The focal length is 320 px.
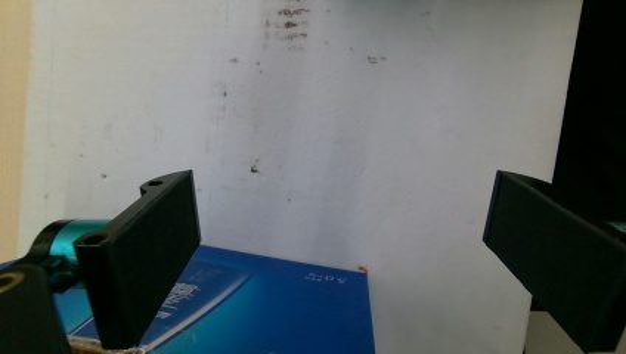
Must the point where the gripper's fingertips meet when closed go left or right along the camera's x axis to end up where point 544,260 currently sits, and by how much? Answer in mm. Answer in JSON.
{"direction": "right", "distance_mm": 46}

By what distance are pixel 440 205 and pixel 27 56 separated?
0.428 metres

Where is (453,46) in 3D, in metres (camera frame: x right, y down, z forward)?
(0.121, -0.112, 0.273)

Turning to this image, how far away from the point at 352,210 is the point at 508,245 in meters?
0.201

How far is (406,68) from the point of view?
27.9 cm

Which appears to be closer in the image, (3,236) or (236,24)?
(236,24)

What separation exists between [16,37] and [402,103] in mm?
386

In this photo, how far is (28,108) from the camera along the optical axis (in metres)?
0.324

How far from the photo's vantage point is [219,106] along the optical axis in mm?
300

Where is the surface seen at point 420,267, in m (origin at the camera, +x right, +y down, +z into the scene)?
(0.095, 0.081, 0.285)

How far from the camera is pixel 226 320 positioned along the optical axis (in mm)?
180

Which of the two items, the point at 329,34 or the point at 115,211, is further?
the point at 115,211

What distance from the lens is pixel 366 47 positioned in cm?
28.2

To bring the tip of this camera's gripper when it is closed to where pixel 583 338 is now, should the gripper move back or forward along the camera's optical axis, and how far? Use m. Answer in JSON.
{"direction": "back", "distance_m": 0.048}

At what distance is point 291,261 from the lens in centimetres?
29.4

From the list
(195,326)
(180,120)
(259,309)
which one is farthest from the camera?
(180,120)

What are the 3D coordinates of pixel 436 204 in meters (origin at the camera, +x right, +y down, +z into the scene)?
(0.108, 0.024, 0.281)

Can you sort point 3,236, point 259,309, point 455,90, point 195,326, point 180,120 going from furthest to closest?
1. point 3,236
2. point 180,120
3. point 455,90
4. point 259,309
5. point 195,326

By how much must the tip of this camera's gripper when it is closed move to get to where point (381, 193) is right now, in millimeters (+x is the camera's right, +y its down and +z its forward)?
(51, 8, 173)

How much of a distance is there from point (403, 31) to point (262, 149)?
16.3 centimetres

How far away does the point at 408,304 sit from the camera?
28.8 centimetres

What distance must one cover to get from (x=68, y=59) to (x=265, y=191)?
0.237 meters

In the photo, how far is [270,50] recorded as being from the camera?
0.292 metres

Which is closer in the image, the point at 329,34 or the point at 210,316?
the point at 210,316

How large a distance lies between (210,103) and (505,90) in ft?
0.858

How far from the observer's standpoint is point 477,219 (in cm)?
27.8

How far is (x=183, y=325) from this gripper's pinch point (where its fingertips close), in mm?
120
